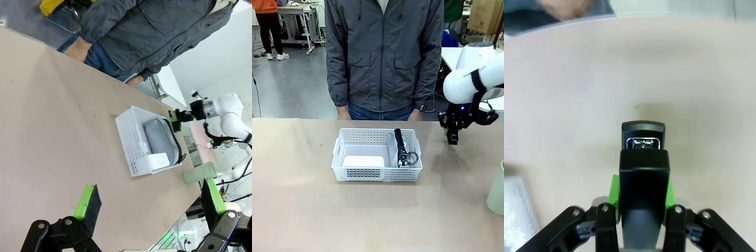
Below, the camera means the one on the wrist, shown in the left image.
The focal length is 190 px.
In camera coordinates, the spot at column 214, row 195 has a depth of 11 centimetres.
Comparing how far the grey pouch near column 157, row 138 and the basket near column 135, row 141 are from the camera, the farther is the grey pouch.
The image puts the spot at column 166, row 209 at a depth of 65 centimetres.
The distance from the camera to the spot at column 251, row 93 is 274 centimetres.
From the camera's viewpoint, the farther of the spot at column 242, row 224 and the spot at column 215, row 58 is the spot at column 215, row 58.
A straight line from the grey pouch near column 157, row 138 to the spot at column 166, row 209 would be 27 centimetres long.
